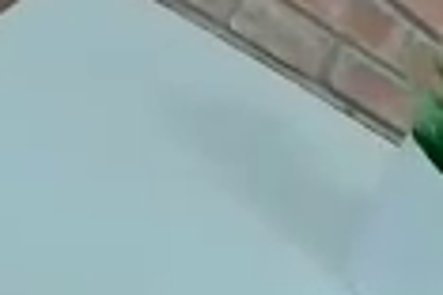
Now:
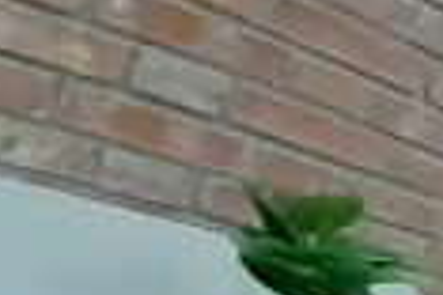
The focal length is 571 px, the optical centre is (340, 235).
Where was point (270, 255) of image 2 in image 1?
out of view
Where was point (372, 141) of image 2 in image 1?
out of view
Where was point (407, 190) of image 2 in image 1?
out of view
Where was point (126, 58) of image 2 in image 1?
out of view
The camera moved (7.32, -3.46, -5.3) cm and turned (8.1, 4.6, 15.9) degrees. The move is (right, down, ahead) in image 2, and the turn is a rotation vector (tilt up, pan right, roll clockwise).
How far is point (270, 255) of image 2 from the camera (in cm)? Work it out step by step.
In image 1: out of view, so can't triangulate
Estimated depth ≈ 37.4 cm
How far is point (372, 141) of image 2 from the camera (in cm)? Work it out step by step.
In image 1: out of view, so can't triangulate
Estimated depth ≈ 75.1 cm
